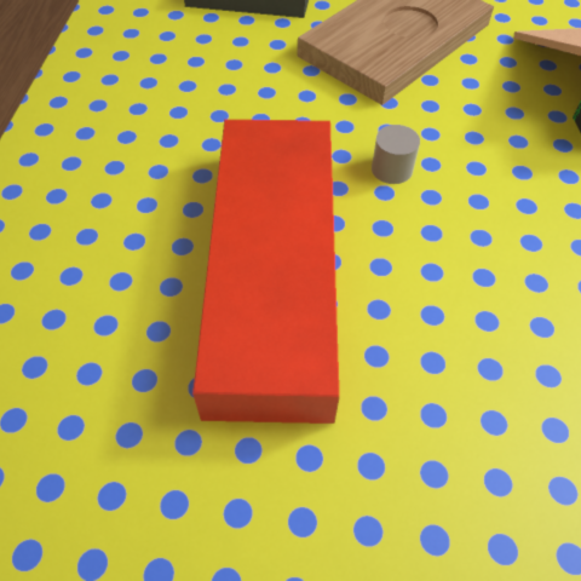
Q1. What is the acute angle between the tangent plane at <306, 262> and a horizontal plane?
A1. 0 degrees.

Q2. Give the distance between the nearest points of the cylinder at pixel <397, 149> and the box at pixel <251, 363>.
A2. 3 centimetres.

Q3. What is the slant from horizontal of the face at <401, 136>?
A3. 0 degrees.

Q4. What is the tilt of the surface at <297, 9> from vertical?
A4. 0 degrees.

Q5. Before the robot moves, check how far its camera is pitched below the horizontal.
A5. 56 degrees.

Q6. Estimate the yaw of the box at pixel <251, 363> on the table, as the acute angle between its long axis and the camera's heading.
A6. 0 degrees.

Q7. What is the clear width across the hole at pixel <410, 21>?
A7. 5 centimetres.

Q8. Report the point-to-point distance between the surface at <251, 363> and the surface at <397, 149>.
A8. 19 centimetres.

